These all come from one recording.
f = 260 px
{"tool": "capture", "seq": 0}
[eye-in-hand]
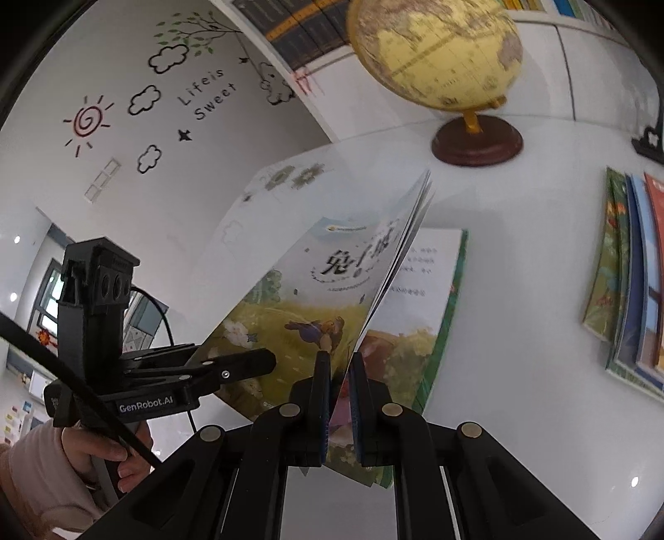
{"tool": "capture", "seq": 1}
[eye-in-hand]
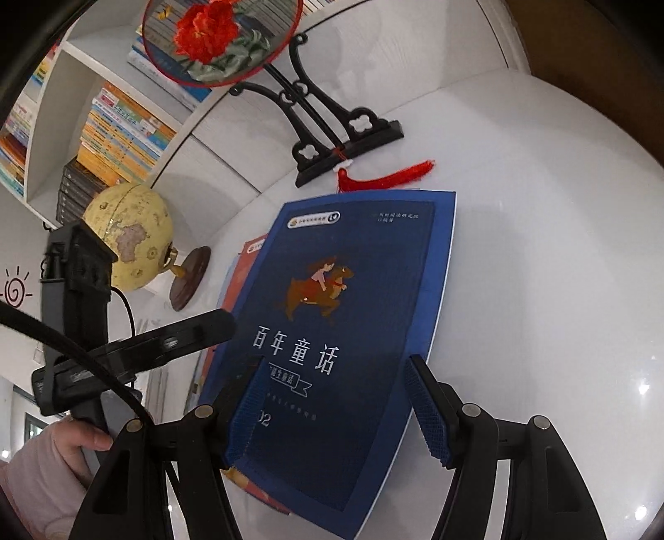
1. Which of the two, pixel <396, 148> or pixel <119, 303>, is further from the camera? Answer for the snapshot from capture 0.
pixel <396, 148>
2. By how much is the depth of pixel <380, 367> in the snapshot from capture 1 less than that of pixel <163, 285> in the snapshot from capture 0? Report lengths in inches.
42.6 inches
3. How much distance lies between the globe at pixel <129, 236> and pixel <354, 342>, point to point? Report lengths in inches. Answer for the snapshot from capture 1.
14.1 inches
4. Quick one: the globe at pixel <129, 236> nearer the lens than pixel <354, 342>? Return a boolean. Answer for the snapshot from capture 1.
false
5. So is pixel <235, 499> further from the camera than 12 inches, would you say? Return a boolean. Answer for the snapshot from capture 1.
false
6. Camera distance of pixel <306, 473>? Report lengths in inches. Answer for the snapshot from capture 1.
4.5 inches
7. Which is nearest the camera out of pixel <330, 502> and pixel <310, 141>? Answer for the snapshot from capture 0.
pixel <330, 502>
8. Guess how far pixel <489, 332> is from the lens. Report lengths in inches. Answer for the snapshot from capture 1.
4.7 inches
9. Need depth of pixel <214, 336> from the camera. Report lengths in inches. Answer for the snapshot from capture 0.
7.6 inches
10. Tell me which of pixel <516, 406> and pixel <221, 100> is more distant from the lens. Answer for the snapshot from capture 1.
pixel <221, 100>
